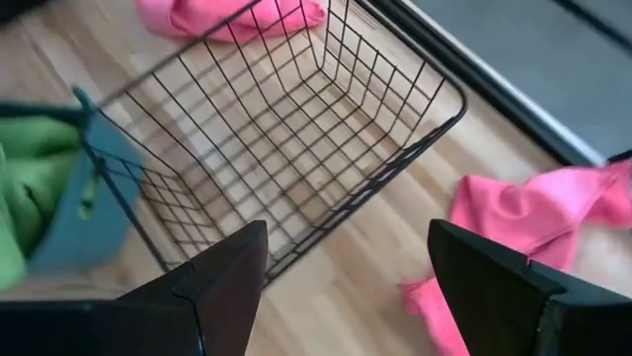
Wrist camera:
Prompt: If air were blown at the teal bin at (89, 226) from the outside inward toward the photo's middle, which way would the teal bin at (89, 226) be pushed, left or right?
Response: Right

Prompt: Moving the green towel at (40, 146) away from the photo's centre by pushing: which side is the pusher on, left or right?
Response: Right

